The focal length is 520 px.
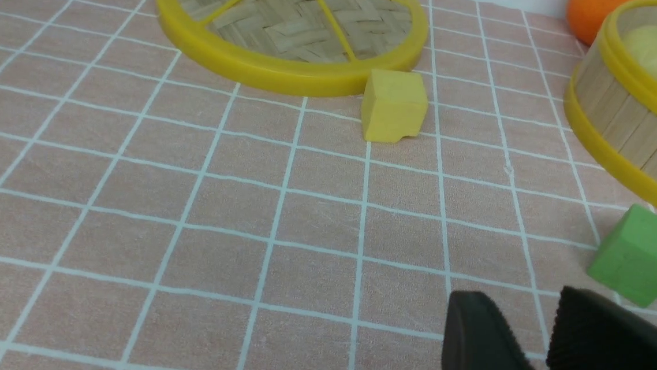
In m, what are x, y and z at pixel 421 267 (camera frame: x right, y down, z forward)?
(0.050, 0.044, 0.278)

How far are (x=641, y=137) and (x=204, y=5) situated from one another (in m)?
0.31

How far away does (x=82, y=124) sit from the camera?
30.8 cm

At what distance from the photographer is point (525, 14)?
0.53 metres

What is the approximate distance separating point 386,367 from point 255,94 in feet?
0.68

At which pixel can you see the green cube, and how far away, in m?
(637,255), 0.275 m

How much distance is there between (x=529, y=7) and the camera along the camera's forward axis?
53.3 cm

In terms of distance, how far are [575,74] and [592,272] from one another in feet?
0.61

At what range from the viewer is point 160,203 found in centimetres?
27.6

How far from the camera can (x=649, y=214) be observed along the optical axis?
29.1 cm

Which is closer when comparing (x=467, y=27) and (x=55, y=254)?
(x=55, y=254)

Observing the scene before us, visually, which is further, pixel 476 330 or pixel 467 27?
pixel 467 27

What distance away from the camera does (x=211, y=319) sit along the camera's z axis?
0.765 ft

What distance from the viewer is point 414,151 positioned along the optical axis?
13.72 inches

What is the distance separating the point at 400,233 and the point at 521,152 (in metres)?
0.13

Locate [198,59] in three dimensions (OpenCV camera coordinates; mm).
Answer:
(-91, -88, 368)

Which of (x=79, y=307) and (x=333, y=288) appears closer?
(x=79, y=307)

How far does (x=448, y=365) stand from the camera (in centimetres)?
11.0
